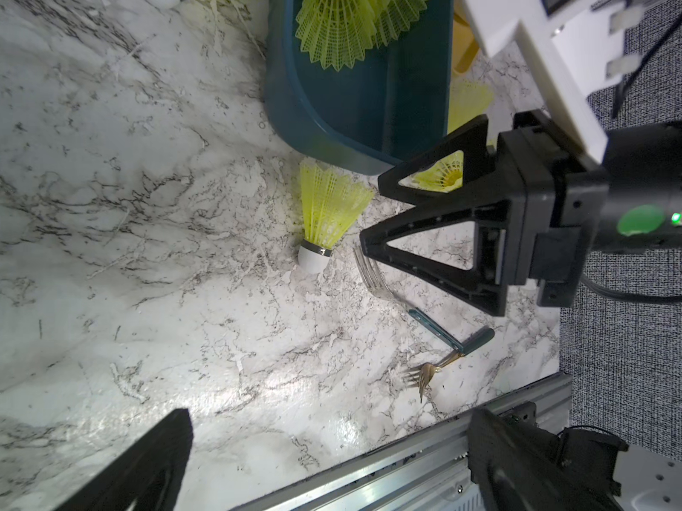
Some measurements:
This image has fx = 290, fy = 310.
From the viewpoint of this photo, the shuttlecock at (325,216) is 22.0 cm away.
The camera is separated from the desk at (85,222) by 15.9 cm.
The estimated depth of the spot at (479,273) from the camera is 14.5 cm.
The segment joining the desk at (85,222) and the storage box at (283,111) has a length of 14.0 cm.
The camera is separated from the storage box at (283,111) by 20.1 cm.
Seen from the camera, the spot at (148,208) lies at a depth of 17.9 cm.
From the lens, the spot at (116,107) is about 16.9 cm away.
